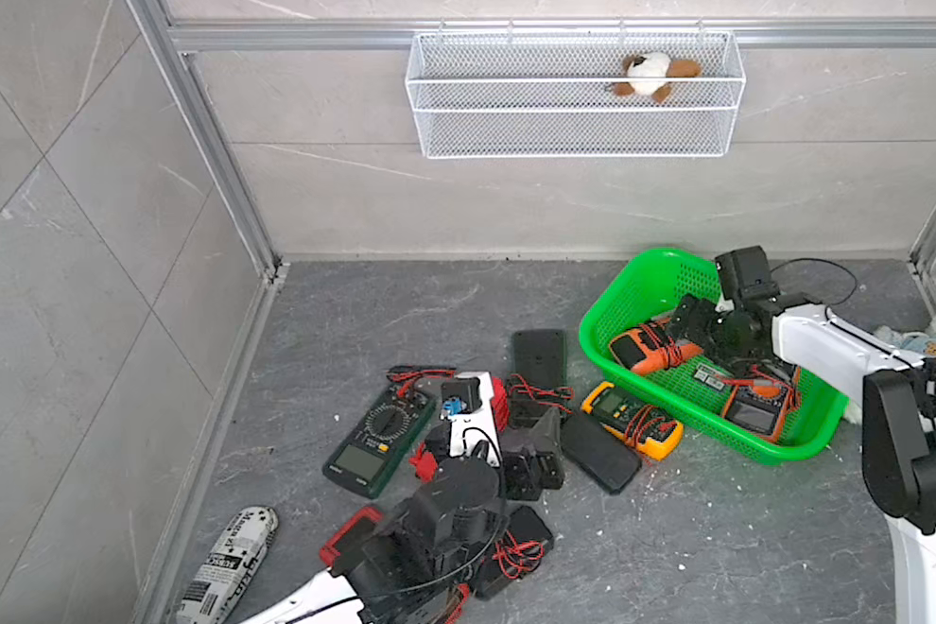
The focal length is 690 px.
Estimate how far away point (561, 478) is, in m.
0.70
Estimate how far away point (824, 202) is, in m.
1.18
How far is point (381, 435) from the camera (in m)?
0.98
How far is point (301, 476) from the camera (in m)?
0.97
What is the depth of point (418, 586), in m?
0.57
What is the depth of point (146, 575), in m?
0.93
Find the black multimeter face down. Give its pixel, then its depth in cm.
(606, 458), 94.5 cm
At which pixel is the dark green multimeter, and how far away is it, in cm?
(362, 461), 95.5 cm
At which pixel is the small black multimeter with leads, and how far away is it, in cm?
(524, 542), 86.1 cm
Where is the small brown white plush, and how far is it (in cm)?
(653, 74), 88.1 cm
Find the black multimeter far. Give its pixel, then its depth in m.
(538, 385), 1.019 m
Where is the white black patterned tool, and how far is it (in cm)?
(245, 543), 86.6 cm
